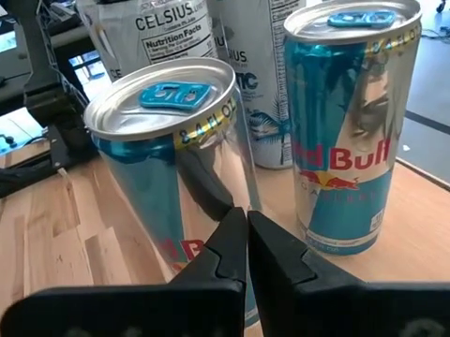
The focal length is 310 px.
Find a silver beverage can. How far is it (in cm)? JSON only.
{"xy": [157, 31], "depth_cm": 14.4}
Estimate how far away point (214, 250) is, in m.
0.073
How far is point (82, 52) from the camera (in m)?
0.899
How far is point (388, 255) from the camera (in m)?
0.180
